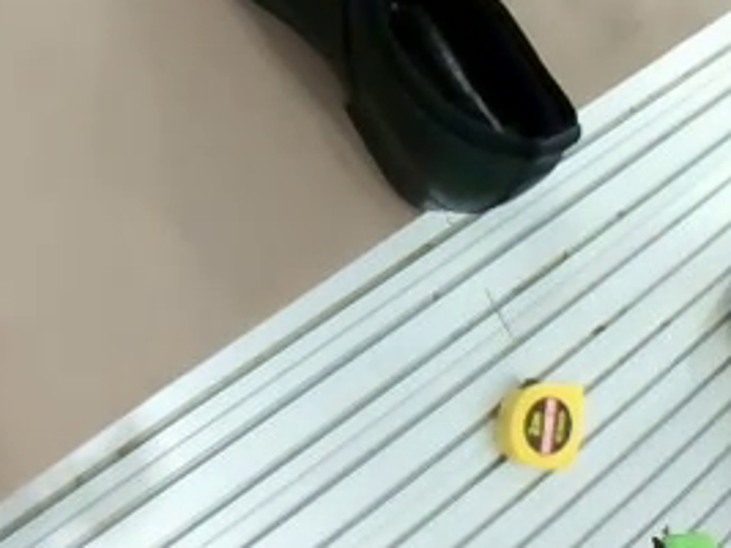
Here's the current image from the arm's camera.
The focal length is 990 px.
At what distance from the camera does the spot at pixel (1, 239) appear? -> 41.3cm.
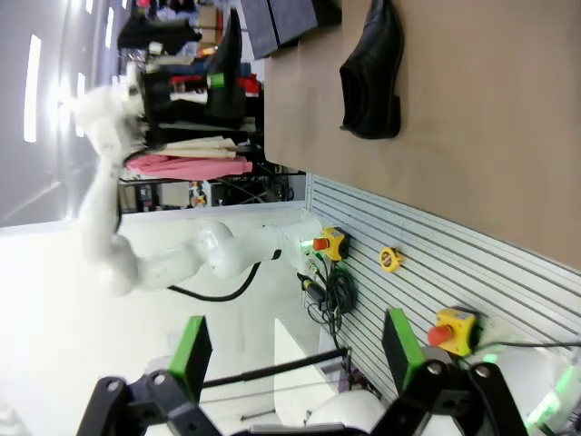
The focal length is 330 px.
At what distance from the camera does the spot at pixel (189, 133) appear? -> 193.3cm.
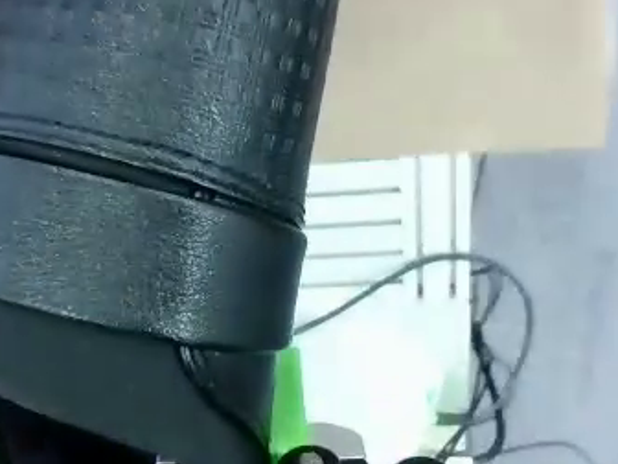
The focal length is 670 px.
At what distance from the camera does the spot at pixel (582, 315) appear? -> 149.0cm.
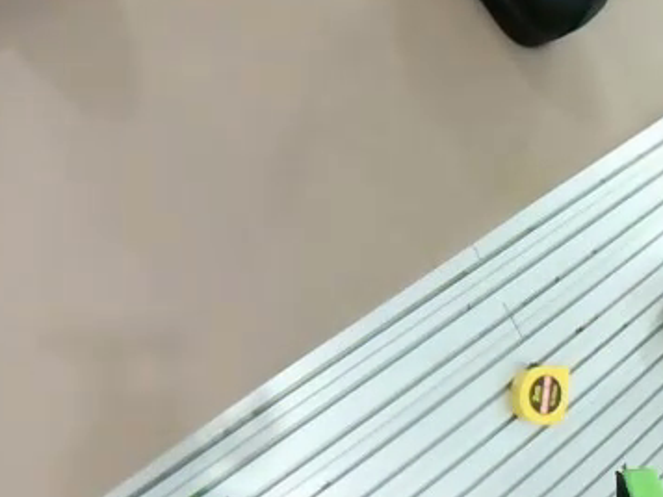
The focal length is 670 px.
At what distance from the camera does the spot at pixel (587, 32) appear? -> 55.0cm.
